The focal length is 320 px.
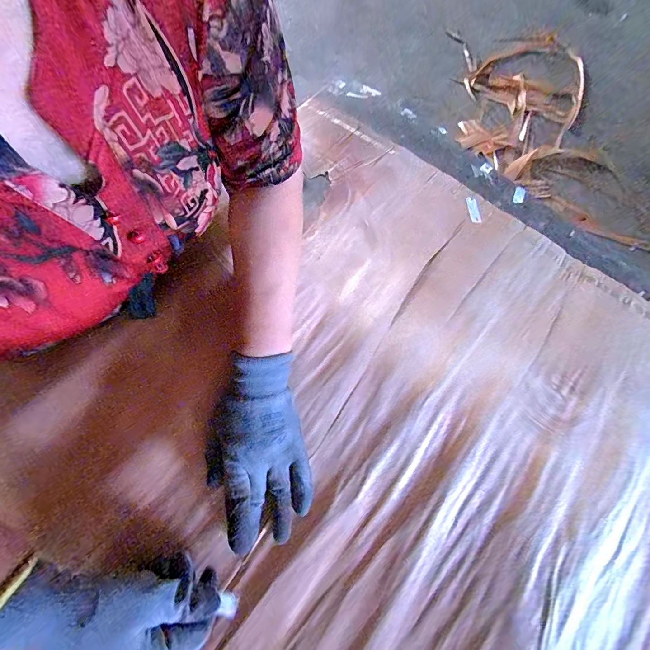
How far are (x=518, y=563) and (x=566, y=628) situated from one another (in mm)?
61

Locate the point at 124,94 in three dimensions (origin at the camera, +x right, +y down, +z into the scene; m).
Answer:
(-0.111, -0.127, 0.175)

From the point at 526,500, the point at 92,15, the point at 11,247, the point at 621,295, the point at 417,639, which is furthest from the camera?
the point at 621,295

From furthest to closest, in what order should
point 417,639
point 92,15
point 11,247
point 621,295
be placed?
1. point 621,295
2. point 417,639
3. point 11,247
4. point 92,15

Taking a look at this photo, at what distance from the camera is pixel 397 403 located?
344 mm

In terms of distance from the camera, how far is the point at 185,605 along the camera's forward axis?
23.9cm

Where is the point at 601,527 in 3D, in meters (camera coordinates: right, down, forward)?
(0.273, 0.200, 0.312)

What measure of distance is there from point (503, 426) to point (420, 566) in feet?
0.532

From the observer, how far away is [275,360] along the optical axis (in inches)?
12.44

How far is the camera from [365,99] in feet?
1.657

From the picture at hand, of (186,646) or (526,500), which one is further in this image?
(526,500)

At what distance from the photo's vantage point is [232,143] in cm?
25.7

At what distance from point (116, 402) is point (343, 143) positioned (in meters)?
0.450

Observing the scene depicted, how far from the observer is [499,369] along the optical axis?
36.0cm

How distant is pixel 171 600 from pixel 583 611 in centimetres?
36.0

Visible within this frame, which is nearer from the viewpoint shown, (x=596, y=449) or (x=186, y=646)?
(x=186, y=646)

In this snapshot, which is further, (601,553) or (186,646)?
(601,553)

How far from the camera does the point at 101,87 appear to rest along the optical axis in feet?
0.540

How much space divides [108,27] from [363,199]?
32.1 cm

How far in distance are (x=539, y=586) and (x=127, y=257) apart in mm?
456

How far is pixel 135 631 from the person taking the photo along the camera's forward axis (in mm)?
219

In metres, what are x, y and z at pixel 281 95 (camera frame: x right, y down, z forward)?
(-0.034, -0.180, 0.248)

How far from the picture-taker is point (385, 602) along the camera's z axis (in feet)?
0.952
